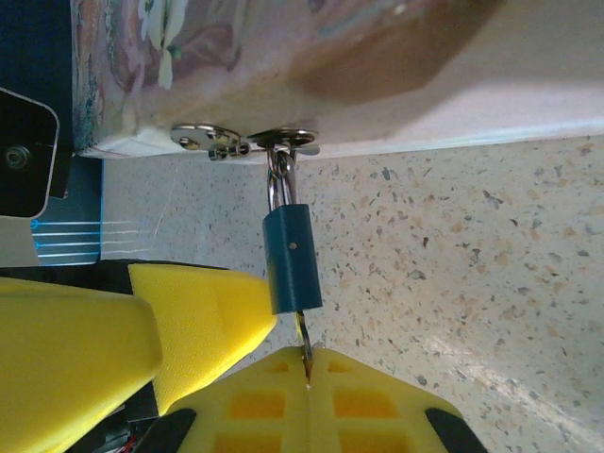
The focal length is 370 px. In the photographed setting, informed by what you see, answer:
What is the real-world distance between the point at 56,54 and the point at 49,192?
54.2 centimetres

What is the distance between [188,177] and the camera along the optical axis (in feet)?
0.954

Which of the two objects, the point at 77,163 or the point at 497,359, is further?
the point at 77,163

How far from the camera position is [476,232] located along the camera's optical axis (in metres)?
0.111

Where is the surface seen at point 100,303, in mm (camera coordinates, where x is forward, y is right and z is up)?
(68, -38, -14)

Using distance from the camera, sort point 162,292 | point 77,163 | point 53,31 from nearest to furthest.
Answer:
point 162,292
point 53,31
point 77,163

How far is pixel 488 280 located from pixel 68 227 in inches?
26.58

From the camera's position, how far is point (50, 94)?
21.68 inches

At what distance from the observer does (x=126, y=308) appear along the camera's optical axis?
0.070 m

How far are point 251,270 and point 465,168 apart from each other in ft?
0.452

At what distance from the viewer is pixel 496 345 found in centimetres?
10.7

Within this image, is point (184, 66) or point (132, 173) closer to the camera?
point (184, 66)

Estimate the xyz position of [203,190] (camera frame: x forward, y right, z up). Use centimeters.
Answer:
(26.8, -7.3, 2.9)

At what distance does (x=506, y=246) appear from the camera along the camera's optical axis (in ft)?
0.343

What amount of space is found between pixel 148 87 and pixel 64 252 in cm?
64.8

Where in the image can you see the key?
(304, 334)

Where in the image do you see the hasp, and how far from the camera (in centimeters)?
(246, 139), 9.1 centimeters

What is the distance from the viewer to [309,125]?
0.272 ft

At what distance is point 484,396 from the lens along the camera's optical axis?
0.362 feet
